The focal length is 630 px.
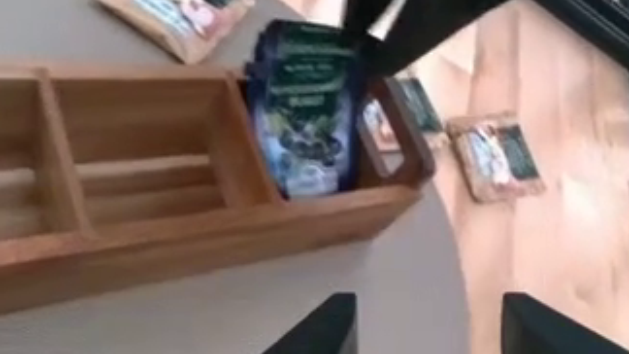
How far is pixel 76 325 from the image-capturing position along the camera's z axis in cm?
25.0

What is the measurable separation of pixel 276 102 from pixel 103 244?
0.108 m

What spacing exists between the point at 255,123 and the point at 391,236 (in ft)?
0.350

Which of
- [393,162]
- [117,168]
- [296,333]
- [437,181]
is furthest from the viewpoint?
[437,181]

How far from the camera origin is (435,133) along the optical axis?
414mm

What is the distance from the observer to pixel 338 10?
17.32 inches

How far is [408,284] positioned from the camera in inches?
13.33

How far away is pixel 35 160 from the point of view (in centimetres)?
25.8

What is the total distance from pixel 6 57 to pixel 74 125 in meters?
0.060

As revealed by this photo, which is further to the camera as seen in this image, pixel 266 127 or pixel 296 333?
pixel 266 127

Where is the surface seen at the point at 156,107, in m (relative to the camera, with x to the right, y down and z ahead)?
(-0.068, -0.030, 0.283)

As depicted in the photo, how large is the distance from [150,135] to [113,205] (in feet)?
0.121

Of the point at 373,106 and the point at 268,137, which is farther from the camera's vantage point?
the point at 373,106

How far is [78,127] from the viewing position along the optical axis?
27.2cm

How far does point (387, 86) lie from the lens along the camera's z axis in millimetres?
314

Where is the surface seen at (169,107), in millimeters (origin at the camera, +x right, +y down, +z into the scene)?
(-63, -30, 287)

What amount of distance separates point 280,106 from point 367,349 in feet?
0.409

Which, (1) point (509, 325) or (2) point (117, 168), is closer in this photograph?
(1) point (509, 325)

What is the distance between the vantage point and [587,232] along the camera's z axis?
44.8 cm

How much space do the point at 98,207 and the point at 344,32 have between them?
0.127m

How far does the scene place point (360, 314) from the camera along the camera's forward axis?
12.37 inches

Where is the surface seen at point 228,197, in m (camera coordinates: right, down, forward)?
(-0.039, 0.010, 0.298)

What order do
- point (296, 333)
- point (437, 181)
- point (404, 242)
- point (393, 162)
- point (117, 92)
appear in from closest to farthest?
point (296, 333), point (117, 92), point (393, 162), point (404, 242), point (437, 181)
